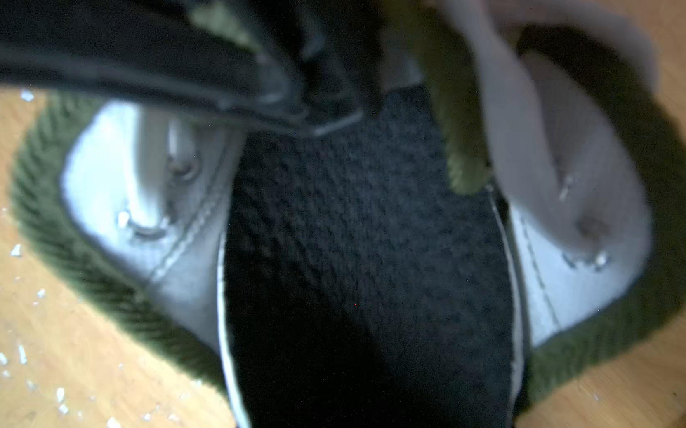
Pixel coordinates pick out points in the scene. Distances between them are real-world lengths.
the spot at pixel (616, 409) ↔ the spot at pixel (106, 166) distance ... 210 mm.
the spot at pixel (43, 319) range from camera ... 182 mm.
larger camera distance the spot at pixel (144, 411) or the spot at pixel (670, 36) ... The spot at pixel (144, 411).
